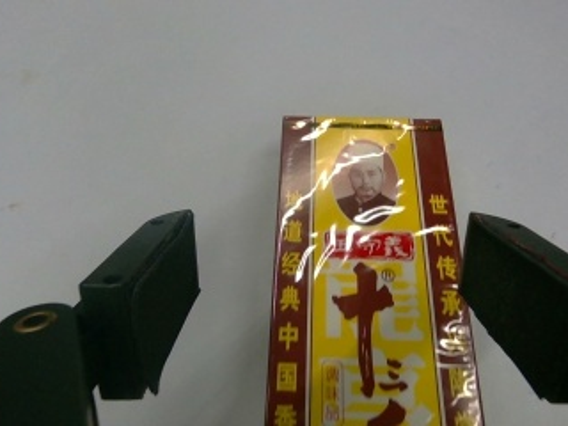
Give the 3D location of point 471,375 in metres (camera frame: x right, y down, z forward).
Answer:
(0.052, 0.045, 0.105)

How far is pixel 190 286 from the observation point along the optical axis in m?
0.093

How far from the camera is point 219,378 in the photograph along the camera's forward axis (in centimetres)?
12.9

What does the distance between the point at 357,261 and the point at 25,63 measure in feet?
0.618

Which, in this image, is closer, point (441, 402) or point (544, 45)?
point (441, 402)

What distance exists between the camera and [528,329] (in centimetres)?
7.4

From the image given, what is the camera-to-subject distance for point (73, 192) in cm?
16.0

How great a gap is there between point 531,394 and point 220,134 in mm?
151

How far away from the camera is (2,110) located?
0.588 ft

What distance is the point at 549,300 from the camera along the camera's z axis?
6.8 cm

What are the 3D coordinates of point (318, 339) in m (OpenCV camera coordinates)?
(0.010, 0.036, 0.110)

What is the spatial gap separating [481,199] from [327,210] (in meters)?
0.070

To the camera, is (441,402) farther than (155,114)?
No

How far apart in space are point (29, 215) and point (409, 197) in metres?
0.148

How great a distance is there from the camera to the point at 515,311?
0.077 m

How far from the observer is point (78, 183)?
6.38 inches

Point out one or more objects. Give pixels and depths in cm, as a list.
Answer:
- box (371, 284): 11.6 cm

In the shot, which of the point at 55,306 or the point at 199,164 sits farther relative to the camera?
the point at 199,164
